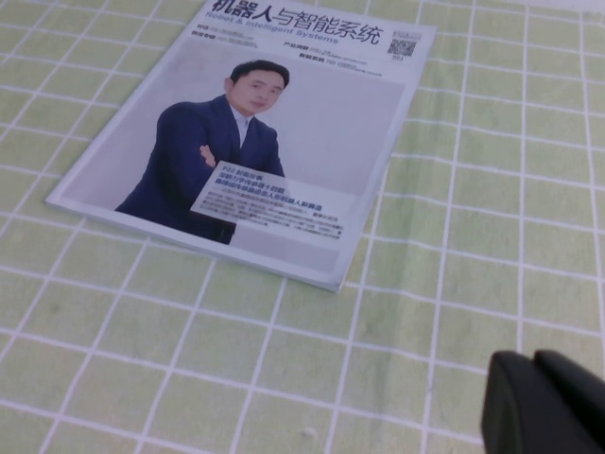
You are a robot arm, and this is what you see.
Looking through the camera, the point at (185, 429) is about 30.7 cm away.
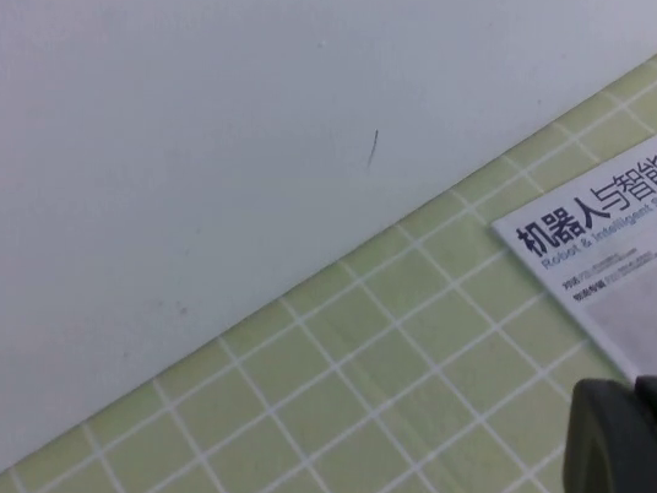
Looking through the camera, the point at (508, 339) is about 48.7 cm away.
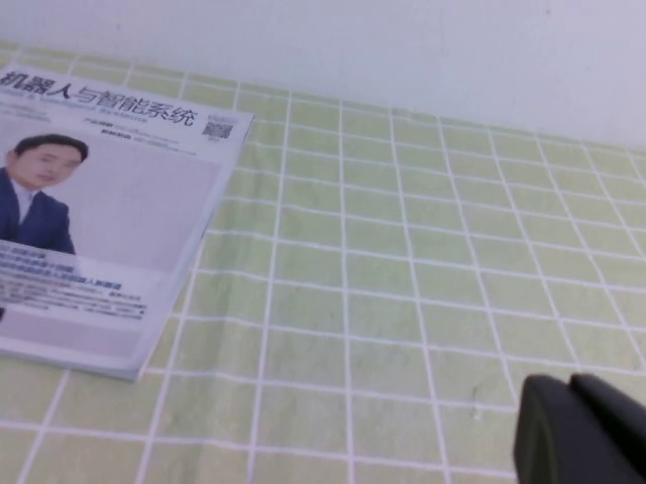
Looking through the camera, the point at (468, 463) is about 31.3 cm away.
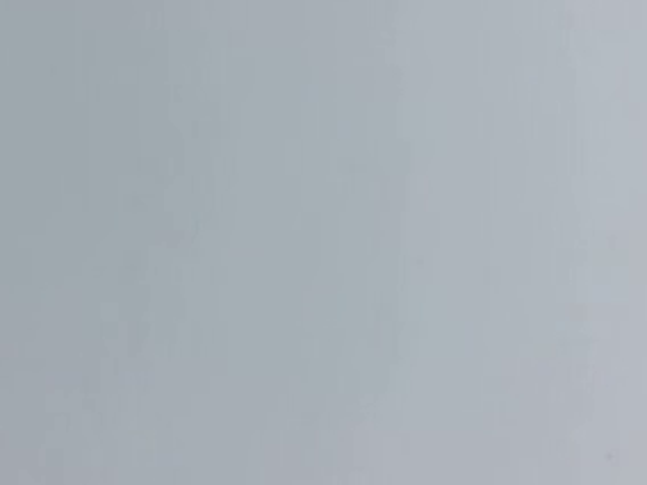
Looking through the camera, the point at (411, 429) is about 54.3 cm away.
